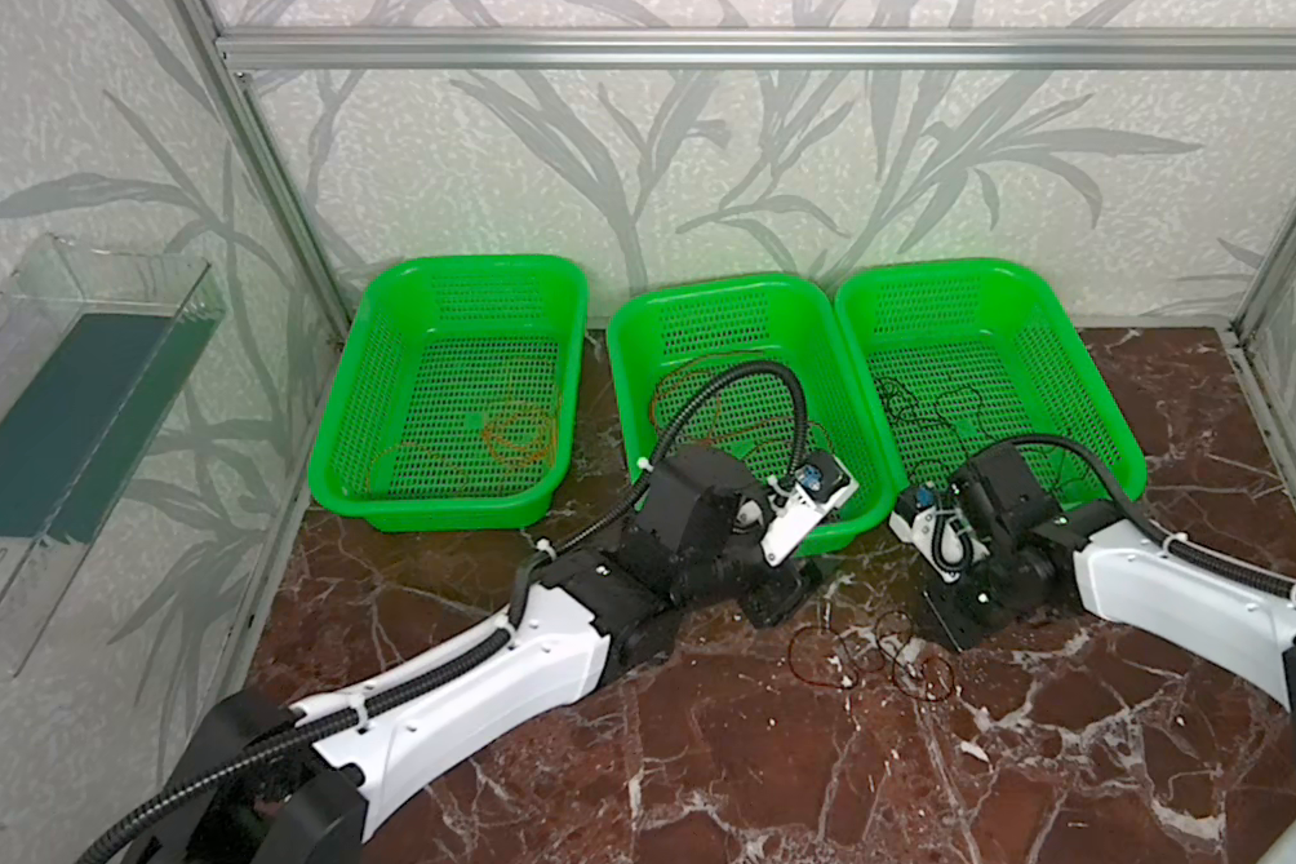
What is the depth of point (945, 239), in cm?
118.9
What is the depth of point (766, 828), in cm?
84.2
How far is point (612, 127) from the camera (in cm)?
106.3
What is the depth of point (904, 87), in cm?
103.1
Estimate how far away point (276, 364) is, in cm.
113.2
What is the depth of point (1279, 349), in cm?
123.3
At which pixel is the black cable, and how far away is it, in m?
(918, 403), 1.142 m
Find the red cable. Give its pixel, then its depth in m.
(655, 401), 1.159 m
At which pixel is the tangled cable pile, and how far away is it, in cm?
(870, 656), 95.0 cm
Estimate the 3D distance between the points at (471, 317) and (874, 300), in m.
0.52
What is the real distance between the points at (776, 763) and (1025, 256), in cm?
69.7
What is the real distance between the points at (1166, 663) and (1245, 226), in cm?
57.0
